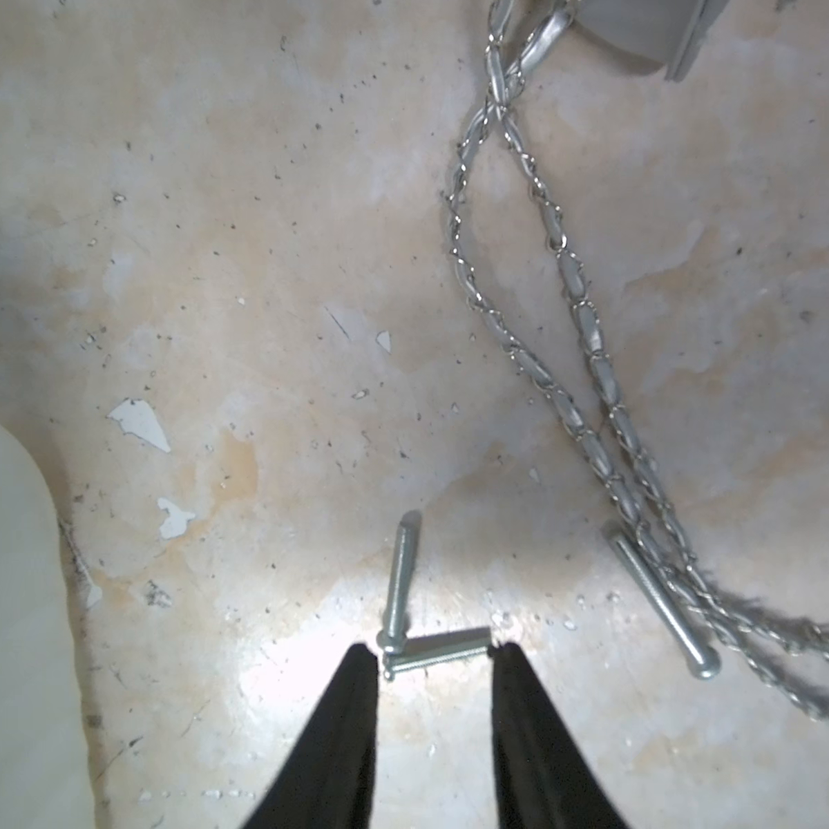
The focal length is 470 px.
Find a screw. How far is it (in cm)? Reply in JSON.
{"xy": [407, 533], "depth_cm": 13.4}
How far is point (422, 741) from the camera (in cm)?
13.7
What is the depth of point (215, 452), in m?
0.138
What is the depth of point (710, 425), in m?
0.127
